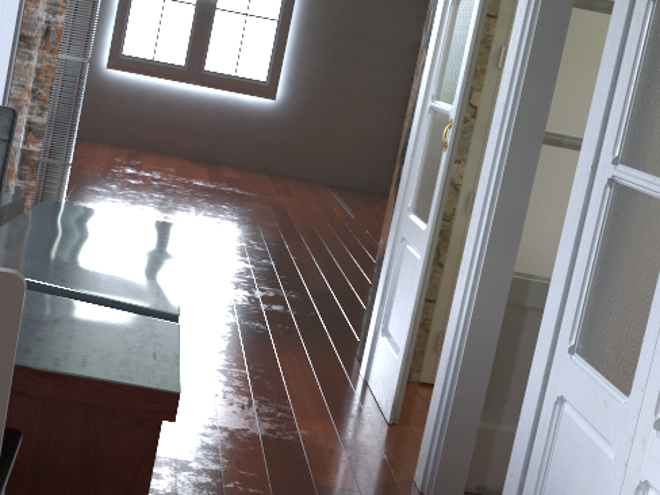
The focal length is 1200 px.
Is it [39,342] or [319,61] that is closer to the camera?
[39,342]

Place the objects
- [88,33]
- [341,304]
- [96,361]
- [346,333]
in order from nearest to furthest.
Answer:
[96,361]
[88,33]
[346,333]
[341,304]

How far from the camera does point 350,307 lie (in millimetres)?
6281

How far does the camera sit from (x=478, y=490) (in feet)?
13.1

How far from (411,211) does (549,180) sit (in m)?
1.01

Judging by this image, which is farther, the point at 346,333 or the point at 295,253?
the point at 295,253

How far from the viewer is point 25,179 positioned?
444 cm

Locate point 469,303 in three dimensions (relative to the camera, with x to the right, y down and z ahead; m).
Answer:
(0.43, 0.17, 3.77)

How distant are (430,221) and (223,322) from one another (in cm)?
140

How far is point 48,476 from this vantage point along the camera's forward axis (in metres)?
2.67

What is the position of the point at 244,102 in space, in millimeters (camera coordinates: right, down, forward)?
(-793, -1346, 11023)

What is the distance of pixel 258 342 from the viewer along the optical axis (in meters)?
5.21

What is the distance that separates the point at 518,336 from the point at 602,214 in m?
1.14

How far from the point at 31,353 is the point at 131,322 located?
0.39m

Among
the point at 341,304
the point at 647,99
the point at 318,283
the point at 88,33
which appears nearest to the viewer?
the point at 647,99

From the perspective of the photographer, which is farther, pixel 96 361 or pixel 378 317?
pixel 378 317

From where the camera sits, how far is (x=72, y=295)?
2.75 meters

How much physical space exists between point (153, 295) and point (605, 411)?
1048 mm

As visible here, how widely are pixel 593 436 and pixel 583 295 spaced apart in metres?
0.34

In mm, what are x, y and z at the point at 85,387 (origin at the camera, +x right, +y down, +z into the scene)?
(-443, 254, 2170)

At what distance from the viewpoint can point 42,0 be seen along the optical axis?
431cm

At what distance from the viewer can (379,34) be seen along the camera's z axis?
1106cm

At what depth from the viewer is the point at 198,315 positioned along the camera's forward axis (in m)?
5.44
